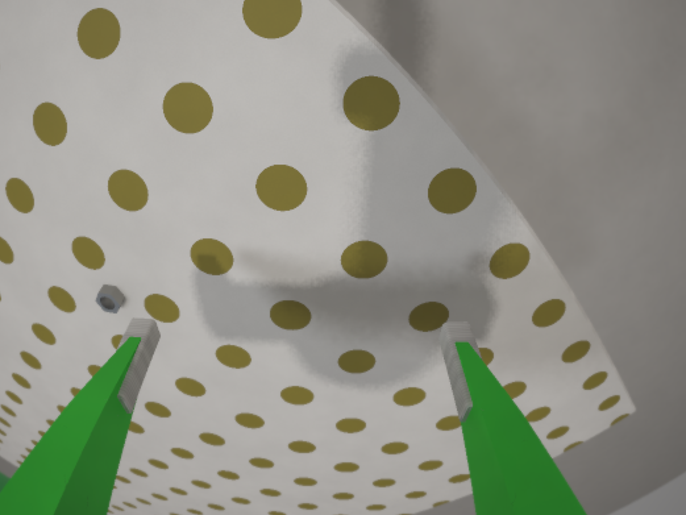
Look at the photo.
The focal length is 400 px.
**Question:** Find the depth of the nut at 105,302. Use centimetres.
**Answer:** 22.2

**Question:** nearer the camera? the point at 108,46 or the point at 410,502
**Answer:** point at 108,46

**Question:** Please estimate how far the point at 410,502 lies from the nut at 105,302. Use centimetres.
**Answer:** 39.5

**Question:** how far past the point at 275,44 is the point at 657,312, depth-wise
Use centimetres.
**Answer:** 102.1

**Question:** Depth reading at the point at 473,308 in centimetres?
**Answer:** 22.9

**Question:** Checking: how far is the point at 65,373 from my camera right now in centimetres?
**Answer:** 28.0

